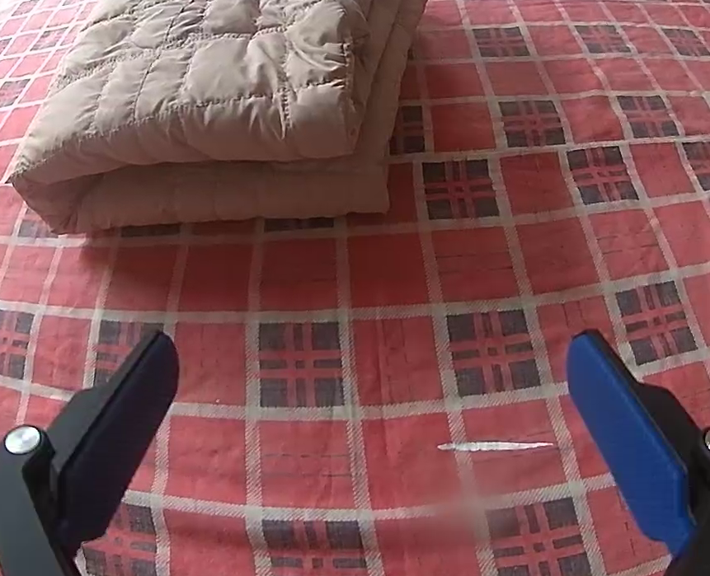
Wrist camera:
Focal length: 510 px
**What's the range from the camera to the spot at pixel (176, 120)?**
8.9 inches.

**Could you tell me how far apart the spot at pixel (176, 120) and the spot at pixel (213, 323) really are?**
3.9 inches.

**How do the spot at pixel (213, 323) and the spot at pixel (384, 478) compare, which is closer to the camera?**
The spot at pixel (384, 478).

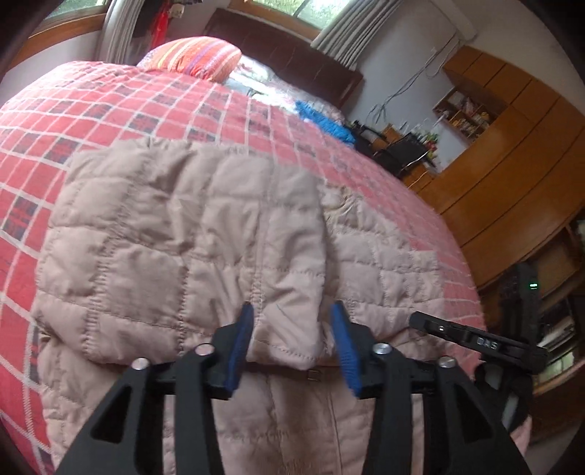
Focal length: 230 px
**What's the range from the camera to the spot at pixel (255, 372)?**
5.3 inches.

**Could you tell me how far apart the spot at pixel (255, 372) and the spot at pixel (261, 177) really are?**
6.9 inches.

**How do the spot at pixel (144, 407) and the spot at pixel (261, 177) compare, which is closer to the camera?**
The spot at pixel (144, 407).

